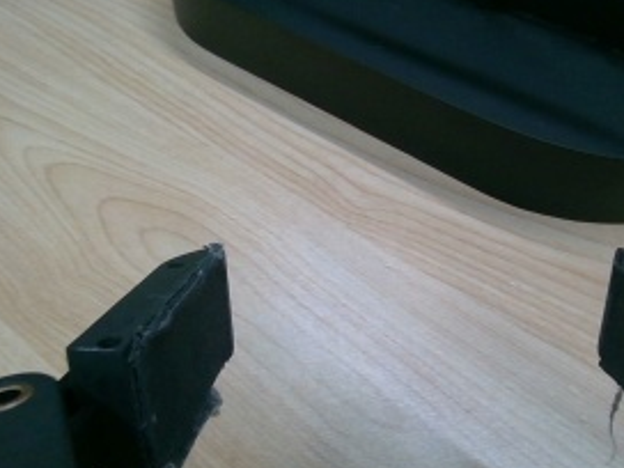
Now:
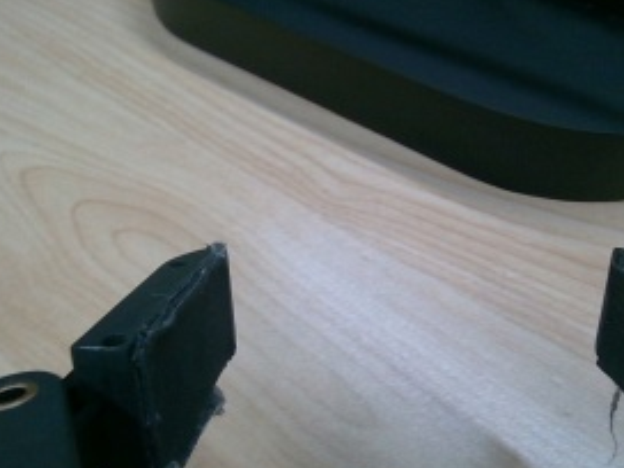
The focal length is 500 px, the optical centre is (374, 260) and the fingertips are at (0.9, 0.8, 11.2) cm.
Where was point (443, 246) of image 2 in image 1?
[462, 258]
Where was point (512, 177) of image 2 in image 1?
[526, 196]
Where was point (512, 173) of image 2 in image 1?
[526, 192]
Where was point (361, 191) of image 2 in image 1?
[382, 202]
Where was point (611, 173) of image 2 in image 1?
[617, 196]
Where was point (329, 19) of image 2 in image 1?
[348, 37]
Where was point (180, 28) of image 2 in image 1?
[203, 37]
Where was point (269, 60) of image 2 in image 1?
[293, 73]
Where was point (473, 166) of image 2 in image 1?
[489, 184]
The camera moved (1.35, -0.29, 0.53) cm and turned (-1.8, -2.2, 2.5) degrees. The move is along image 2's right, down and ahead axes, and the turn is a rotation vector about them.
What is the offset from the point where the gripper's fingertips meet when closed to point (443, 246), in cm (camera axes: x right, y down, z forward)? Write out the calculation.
Same point in image 1: (462, 258)
Lens distortion: small
Without the rotation = (462, 258) rotated by (1.8, 2.2, -2.5) degrees = (481, 238)
Disparity in x = 481 - 443 = 38 px
Pixels from centre = 481 - 374 = 107 px
Depth = (focal length * move right - pixels from centre * move ahead) / disparity = (500 * 1.35 - 107 * 0.53) / 38 = (675 - 56.71) / 38 = 618.29 / 38 = 16.3 cm
Right of the camera = (x - centre x) * depth / focal length = (443 - 374) * 16.3 / 500 = 2.2 cm
Down from the camera = (y - centre y) * depth / focal length = (246 - 260) * 16.3 / 500 = -0.5 cm
From the fingertips = (right, down, depth) - fingertips = (2.2, -0.5, 16.3) - (0.9, 0.8, 11.2) = (1.3, -1.3, 5.1) cm
Between the fingers? no
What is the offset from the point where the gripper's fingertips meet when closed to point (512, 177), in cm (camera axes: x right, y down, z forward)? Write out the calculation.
Same point in image 1: (526, 196)
Lens distortion: small
Without the rotation = (526, 196) rotated by (1.8, 2.2, -2.5) degrees = (545, 172)
Disparity in x = 545 - 512 = 33 px
Pixels from centre = 545 - 374 = 171 px
Depth = (focal length * move right - pixels from centre * move ahead) / disparity = (500 * 1.35 - 171 * 0.53) / 33 = (675 - 90.63) / 33 = 584.37 / 33 = 17.7 cm
Right of the camera = (x - centre x) * depth / focal length = (512 - 374) * 17.7 / 500 = 4.9 cm
Down from the camera = (y - centre y) * depth / focal length = (177 - 260) * 17.7 / 500 = -2.9 cm
From the fingertips = (right, down, depth) - fingertips = (4.9, -2.9, 17.7) - (0.9, 0.8, 11.2) = (4.0, -3.7, 6.5) cm
Between the fingers? no
